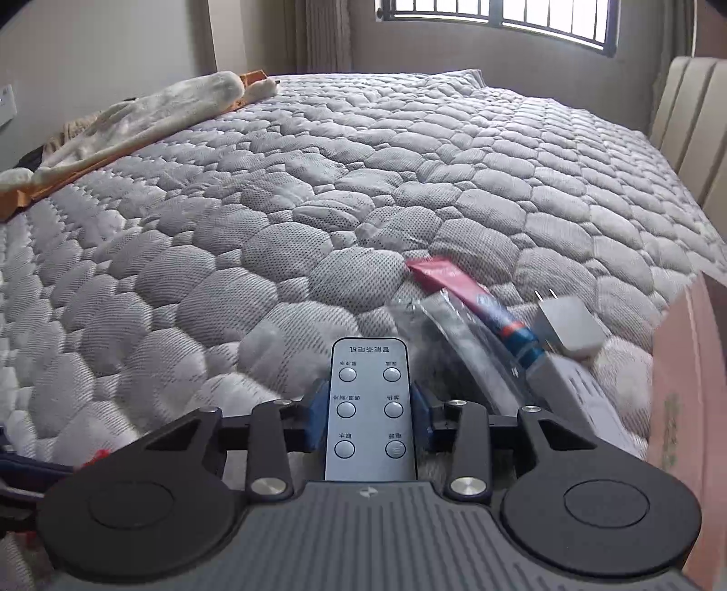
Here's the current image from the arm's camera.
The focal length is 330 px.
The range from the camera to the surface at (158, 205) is 347 millimeters.
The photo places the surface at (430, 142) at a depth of 437 millimeters.
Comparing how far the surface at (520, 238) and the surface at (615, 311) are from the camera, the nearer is the surface at (615, 311).
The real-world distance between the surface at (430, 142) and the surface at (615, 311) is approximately 344 millimeters.
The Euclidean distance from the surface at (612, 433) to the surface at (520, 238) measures 195 millimeters.
